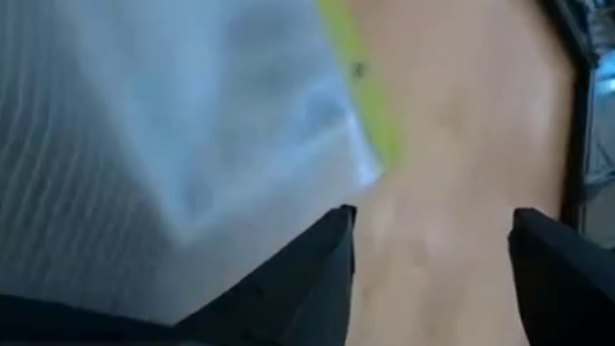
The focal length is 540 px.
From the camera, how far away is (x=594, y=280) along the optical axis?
0.069 metres

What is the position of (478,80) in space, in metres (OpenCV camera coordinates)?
(0.134, -0.072, 0.406)

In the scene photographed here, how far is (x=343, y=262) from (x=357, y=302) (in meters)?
0.200

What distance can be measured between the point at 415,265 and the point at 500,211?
0.391 ft

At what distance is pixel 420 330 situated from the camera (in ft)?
1.032

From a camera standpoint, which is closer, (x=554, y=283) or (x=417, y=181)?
(x=554, y=283)

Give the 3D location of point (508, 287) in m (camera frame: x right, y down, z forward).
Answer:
(0.151, 0.086, 0.395)

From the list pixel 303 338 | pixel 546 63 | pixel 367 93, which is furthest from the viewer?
pixel 546 63

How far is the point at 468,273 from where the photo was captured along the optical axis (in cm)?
35.9

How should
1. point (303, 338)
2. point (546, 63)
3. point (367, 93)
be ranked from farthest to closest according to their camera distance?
point (546, 63) → point (367, 93) → point (303, 338)

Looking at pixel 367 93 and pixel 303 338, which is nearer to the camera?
pixel 303 338

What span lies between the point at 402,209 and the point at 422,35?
125 millimetres

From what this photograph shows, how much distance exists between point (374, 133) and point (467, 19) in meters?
0.164

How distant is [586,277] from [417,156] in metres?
0.268

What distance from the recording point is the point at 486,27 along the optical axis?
0.429 m

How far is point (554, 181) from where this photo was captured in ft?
1.590

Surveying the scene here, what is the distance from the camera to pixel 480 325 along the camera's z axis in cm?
36.0

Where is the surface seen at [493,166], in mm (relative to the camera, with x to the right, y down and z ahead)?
(145, -5, 405)

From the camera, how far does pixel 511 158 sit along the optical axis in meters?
0.427

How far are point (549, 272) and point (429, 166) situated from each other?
0.268 metres

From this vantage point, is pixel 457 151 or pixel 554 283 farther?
pixel 457 151

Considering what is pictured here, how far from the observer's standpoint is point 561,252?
0.079m

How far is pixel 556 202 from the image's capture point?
18.92 inches
